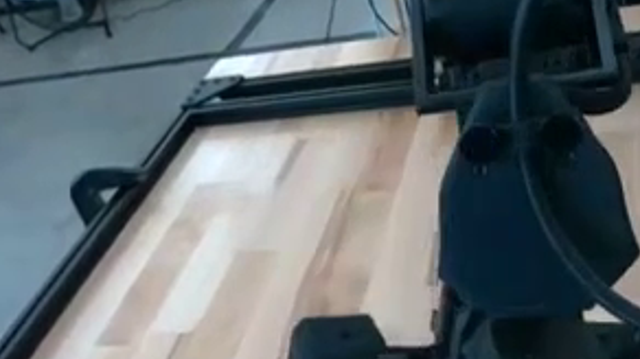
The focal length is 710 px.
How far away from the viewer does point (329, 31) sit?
11.149 ft

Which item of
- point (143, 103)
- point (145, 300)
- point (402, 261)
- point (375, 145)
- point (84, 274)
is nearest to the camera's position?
point (402, 261)

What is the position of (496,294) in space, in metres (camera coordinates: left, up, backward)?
(-0.057, -0.037, -0.224)

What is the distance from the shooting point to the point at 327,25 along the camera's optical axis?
3.474 metres

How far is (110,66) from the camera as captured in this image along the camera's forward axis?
3.730 meters

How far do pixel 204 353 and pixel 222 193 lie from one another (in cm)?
21.6

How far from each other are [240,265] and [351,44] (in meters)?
0.409

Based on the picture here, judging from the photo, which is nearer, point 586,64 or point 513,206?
point 513,206

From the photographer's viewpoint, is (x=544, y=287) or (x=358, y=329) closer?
(x=544, y=287)

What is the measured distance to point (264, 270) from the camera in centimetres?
59.7

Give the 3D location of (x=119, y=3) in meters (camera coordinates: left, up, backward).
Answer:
(1.190, 1.045, -4.572)

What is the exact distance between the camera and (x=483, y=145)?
0.218 meters

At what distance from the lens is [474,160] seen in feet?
0.718

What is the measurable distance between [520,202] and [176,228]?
512 millimetres

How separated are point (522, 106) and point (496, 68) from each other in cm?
6.5

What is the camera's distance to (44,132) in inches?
129.36

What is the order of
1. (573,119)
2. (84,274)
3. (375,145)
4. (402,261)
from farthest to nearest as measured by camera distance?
1. (375,145)
2. (84,274)
3. (402,261)
4. (573,119)

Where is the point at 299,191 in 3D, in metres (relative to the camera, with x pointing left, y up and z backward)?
(0.018, -0.013, -0.681)

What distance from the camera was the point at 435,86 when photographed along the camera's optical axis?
27.9 centimetres

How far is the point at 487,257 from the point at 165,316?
1.350ft

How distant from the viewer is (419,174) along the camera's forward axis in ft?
2.134

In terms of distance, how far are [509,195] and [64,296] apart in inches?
20.23
